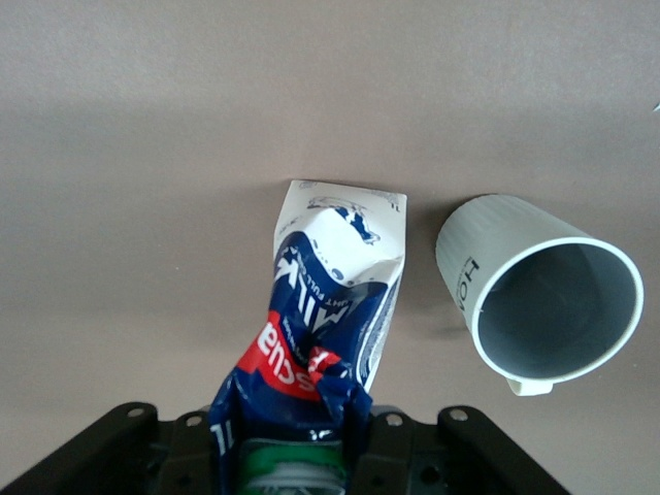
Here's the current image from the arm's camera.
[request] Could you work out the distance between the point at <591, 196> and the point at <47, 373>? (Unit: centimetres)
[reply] It's about 43.9 cm.
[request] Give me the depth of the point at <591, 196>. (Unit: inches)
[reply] Depth: 10.5 in.
